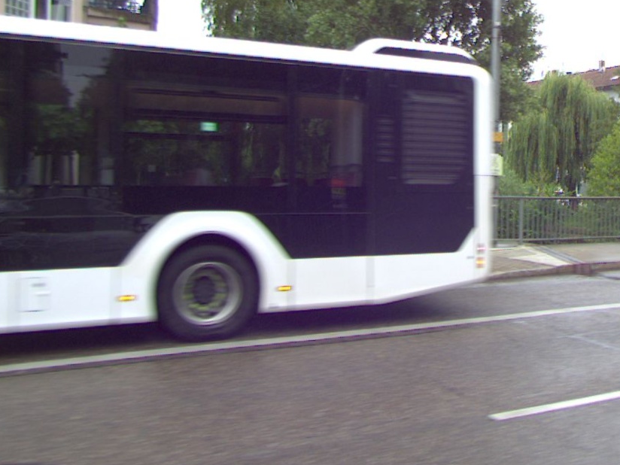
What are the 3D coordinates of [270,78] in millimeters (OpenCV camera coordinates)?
(-390, -1525, 7752)

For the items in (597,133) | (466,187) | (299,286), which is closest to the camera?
(299,286)

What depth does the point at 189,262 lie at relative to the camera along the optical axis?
7.49 m

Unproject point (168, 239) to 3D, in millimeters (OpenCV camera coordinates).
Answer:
(-1294, 54, 7420)

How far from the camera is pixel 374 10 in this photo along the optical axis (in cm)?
1881

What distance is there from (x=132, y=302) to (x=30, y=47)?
235 cm

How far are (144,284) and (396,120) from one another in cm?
310

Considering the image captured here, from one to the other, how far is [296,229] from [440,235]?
1694mm

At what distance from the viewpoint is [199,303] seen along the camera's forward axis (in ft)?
24.8

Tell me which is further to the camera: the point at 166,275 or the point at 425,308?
the point at 425,308

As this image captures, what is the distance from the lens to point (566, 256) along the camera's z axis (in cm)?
1241

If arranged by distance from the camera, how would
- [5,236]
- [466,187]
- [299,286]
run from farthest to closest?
[466,187], [299,286], [5,236]

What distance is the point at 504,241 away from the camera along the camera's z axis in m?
8.63

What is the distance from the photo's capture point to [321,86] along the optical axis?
7.94m

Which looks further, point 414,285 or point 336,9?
point 336,9

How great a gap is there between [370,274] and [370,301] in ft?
1.48

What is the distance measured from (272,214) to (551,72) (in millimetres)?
57799

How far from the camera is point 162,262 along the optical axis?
7.42m

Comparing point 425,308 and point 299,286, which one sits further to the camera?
point 425,308

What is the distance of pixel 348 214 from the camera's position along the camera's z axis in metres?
8.19

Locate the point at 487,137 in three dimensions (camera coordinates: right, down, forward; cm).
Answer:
(212, -109, 863)

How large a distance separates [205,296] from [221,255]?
0.42 m

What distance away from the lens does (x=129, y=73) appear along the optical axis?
7.38 m
